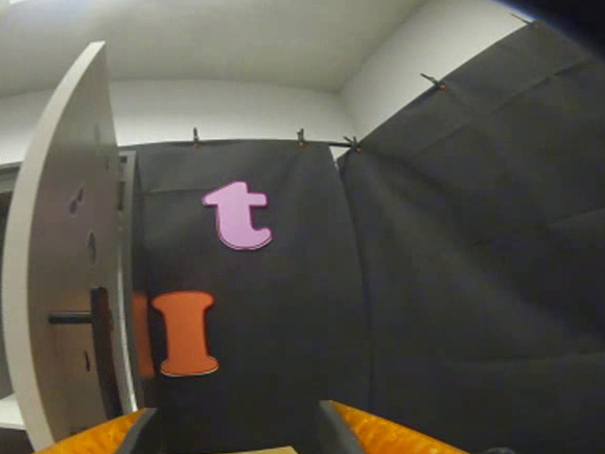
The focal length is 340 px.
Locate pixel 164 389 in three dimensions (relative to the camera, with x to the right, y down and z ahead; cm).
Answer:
(-38.6, 52.5, 81.3)

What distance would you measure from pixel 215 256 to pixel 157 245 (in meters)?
0.188

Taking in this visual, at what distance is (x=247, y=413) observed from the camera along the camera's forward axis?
854 mm

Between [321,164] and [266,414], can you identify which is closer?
[266,414]

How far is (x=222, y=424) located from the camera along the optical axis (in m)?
0.819

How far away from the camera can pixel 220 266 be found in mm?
1017

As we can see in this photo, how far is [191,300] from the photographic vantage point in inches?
35.88

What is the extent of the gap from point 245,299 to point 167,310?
0.779 feet

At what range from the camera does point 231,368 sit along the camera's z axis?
0.897 m

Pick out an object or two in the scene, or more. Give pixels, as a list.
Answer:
- dark bar handle (71, 318)

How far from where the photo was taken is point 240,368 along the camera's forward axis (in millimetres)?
906

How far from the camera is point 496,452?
0.240 ft

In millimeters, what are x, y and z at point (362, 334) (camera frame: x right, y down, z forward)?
(206, 391, 1065)

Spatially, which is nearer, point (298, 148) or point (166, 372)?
point (166, 372)

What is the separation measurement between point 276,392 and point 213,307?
35.7cm

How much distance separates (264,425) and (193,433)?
219 mm

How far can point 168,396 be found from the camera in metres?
0.808

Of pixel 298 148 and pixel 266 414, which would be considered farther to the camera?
pixel 298 148
